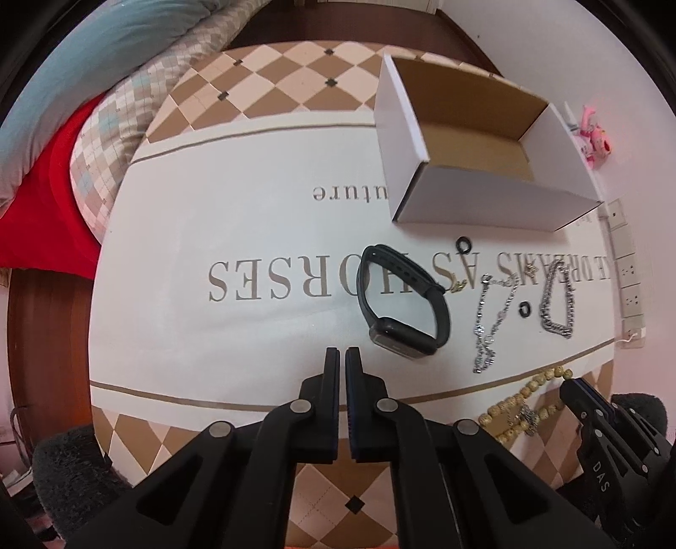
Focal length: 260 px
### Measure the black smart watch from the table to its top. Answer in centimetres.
around 3.6 cm

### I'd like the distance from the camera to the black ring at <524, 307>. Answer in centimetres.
around 17.4 cm

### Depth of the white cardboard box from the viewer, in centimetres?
around 20.1 cm

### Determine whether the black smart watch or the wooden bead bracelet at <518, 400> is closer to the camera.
the black smart watch

